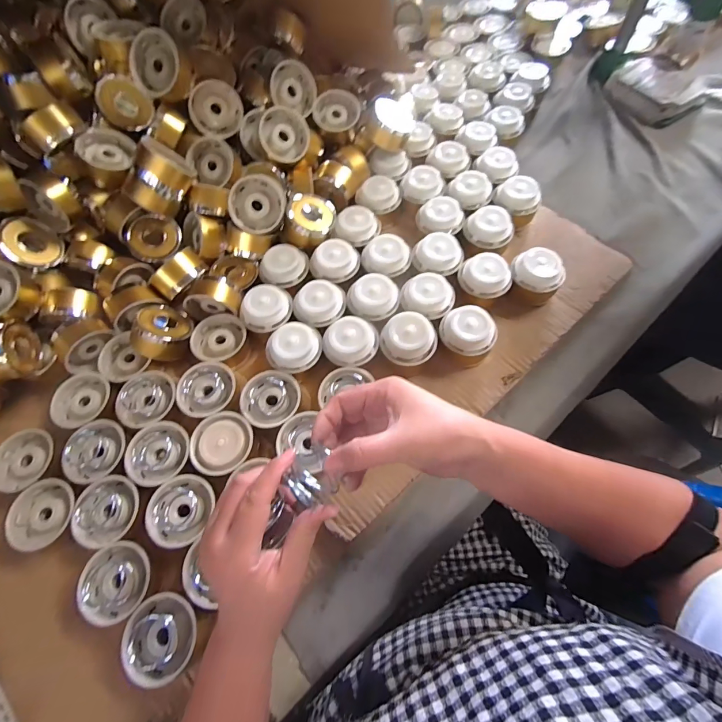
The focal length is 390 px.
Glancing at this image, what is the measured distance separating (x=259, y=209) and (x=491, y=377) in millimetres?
361

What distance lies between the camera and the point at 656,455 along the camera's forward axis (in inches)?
40.41

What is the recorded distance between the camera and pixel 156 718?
13.50 inches

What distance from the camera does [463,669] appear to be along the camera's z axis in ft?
0.807

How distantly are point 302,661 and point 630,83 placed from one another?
0.964 meters

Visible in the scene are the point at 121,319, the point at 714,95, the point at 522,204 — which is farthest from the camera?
the point at 714,95

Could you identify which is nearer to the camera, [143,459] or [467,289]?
[143,459]

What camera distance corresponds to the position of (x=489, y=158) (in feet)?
1.865

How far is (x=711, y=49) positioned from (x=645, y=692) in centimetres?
108.4

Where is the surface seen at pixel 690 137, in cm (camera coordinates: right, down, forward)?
(54.0, -36.5, 63.2)

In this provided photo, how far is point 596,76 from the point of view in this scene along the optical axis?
0.697m

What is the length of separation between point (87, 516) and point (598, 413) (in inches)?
47.63

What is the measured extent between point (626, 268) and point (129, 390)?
660 millimetres

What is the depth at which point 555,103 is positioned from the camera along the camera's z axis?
69.2cm

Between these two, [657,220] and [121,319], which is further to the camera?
[657,220]

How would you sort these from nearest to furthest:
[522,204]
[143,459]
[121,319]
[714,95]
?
[143,459]
[121,319]
[522,204]
[714,95]

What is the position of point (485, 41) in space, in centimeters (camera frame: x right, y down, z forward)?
(23.7, -61.0, 73.7)

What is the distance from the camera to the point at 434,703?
0.769ft

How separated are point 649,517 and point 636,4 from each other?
820 millimetres

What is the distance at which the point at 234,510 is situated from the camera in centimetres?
27.6

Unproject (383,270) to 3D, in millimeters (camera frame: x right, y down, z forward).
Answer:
(30, -118, 503)

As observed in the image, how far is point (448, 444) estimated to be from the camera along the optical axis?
0.277 m

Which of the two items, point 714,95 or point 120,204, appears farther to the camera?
point 714,95
